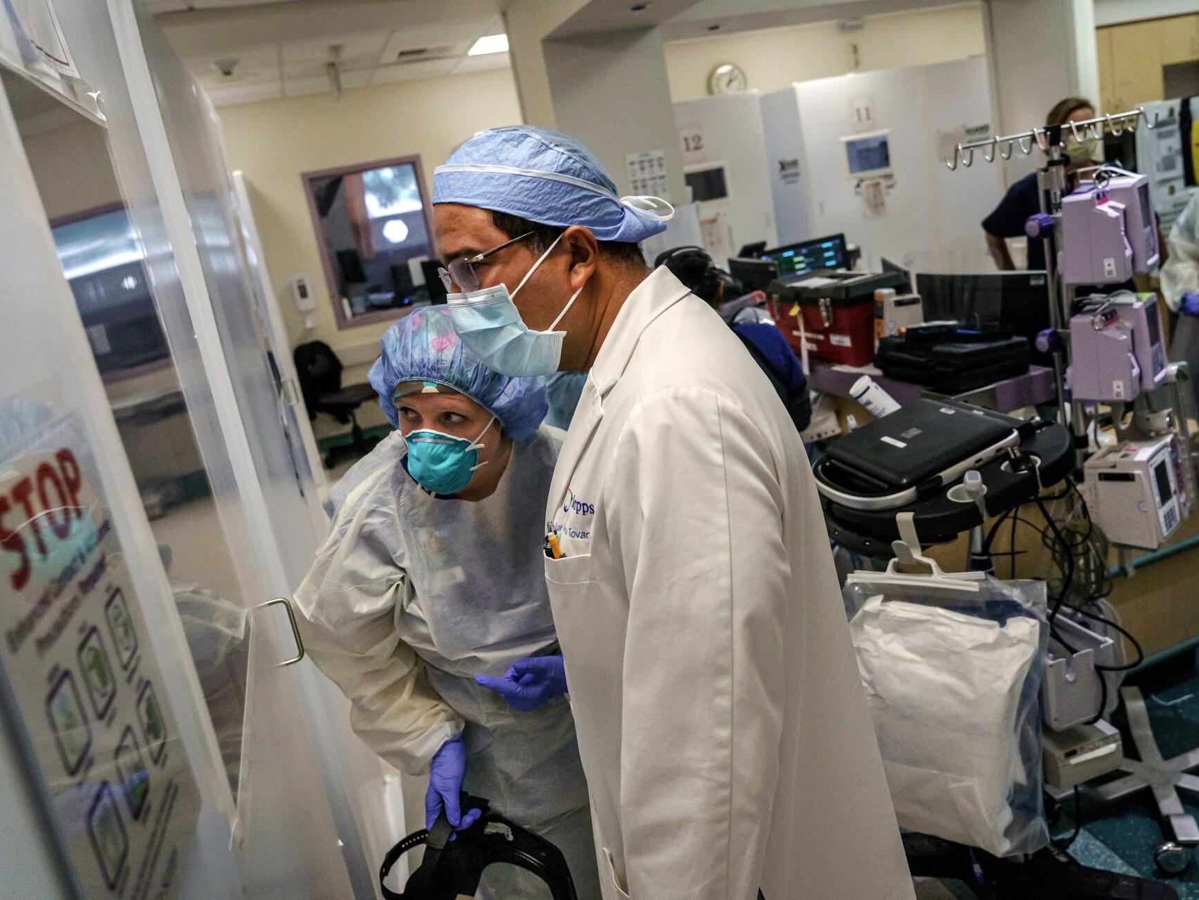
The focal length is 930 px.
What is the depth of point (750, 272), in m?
4.469
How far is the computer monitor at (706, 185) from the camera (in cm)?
641.0
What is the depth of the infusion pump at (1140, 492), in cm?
214.3
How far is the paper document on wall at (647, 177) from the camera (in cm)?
449.2
